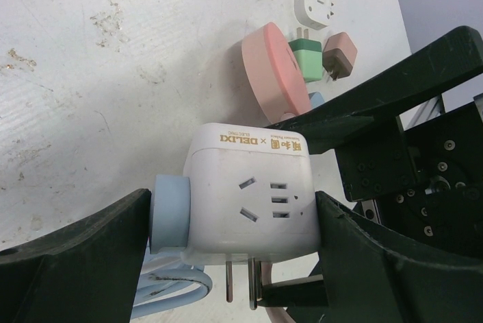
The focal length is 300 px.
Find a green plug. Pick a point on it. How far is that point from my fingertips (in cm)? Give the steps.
Where the fingertips would meet: pixel (232, 195), depth ~ 14.9 cm
Green plug: pixel (307, 50), depth ~ 33.8 cm
Forward = object depth - fingertip depth = 33.8 - 14.9 = 18.9 cm
Right of the fingertips ~ 7.9 cm
Down from the fingertips ~ -14.4 cm
Straight-line distance = sqrt(forward**2 + right**2 + down**2) = sqrt(18.9**2 + 7.9**2 + (-14.4)**2) = 25.0 cm
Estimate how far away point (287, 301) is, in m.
0.147
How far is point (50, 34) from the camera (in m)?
0.200
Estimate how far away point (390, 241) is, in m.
0.083
